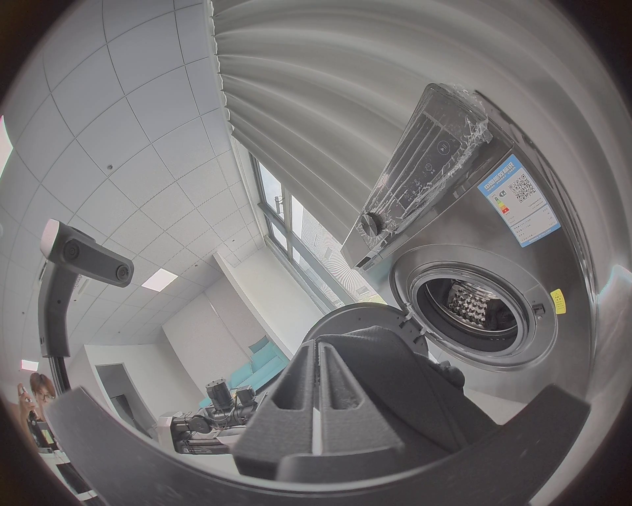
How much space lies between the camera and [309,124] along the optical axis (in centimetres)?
86.1

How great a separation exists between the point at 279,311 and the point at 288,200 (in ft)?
8.82

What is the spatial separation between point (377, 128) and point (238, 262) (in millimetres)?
4303

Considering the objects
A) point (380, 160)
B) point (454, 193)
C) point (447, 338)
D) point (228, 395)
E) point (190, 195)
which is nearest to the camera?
point (454, 193)

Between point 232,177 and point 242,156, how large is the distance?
14.01 inches

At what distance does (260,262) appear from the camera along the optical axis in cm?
426.4

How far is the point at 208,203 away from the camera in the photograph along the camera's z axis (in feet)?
7.46

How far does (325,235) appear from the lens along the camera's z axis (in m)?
2.28

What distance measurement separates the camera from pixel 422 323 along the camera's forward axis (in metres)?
0.49

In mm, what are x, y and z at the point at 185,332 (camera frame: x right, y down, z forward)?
(-3329, 2038, 3434)

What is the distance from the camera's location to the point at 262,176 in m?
2.52

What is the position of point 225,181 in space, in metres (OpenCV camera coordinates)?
(-1.345, -1.060, 2.231)

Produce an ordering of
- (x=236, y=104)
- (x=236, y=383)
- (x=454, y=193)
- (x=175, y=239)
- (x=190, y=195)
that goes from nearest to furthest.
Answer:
(x=454, y=193), (x=236, y=104), (x=190, y=195), (x=175, y=239), (x=236, y=383)

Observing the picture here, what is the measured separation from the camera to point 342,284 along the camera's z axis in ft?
9.28

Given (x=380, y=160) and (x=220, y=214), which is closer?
(x=380, y=160)

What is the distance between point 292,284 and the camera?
4.15 meters

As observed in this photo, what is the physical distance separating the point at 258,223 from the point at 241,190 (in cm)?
110.3

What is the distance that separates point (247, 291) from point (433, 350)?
407.6cm

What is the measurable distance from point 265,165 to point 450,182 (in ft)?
5.44

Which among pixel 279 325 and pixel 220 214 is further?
pixel 279 325

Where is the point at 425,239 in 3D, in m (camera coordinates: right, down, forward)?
(0.207, -0.026, 0.292)

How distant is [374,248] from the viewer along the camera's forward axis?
434mm
